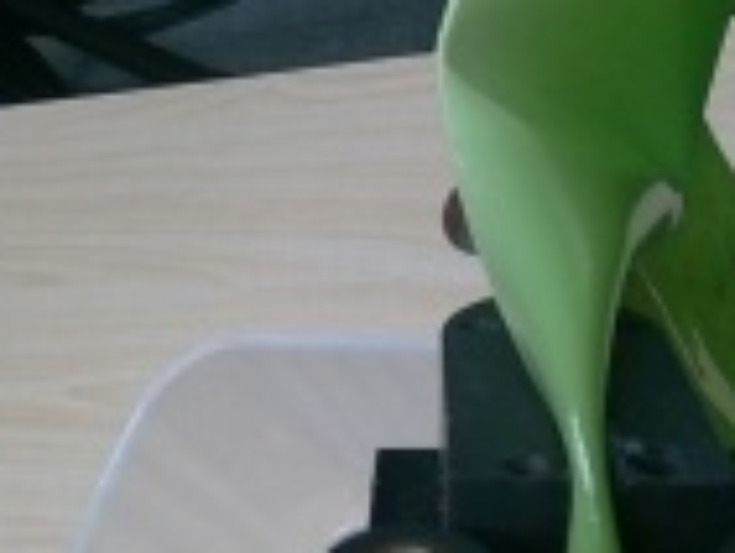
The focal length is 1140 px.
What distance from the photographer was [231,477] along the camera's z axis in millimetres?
326

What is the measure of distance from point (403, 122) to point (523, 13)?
0.37m

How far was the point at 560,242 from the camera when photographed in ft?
0.31

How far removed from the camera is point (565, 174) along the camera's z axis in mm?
100

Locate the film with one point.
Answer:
[602,164]

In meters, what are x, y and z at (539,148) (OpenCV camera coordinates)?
(0.015, -0.011, 0.100)

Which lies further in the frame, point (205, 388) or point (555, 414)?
point (205, 388)

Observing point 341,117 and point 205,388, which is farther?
point 341,117

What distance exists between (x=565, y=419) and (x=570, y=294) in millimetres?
12

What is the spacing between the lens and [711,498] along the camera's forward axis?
77 mm

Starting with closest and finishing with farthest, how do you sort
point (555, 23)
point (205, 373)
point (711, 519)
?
point (711, 519), point (555, 23), point (205, 373)

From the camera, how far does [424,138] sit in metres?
0.46

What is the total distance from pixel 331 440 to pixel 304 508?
32mm

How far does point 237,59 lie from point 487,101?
5.473 ft

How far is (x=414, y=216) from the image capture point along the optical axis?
439 millimetres

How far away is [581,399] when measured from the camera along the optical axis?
0.09 meters

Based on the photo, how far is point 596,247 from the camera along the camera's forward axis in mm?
95

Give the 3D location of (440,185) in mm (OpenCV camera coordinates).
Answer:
(29, -35, 444)
